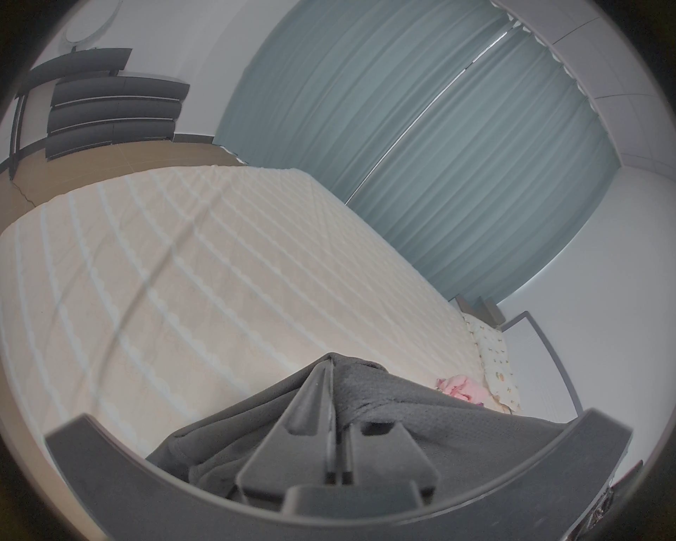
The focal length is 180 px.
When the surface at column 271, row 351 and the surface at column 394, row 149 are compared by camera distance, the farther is the surface at column 394, row 149.
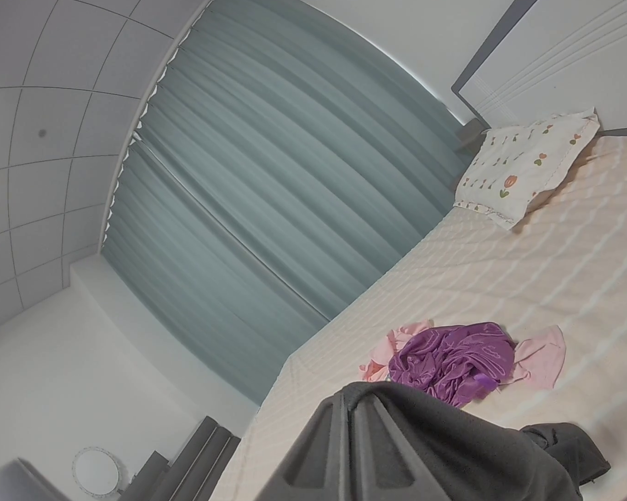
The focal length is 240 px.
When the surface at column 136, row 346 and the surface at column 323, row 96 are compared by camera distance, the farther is the surface at column 136, row 346.
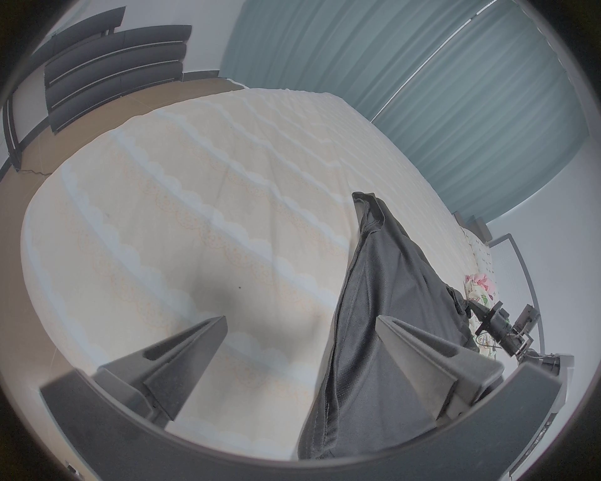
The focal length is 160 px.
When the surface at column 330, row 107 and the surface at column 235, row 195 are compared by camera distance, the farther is the surface at column 330, row 107.
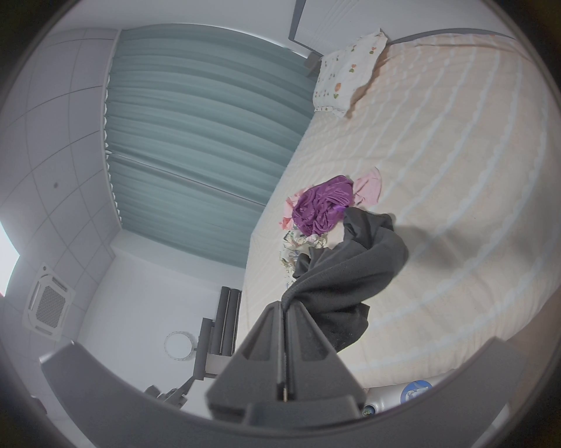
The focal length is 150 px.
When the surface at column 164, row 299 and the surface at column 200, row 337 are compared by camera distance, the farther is the surface at column 164, row 299.
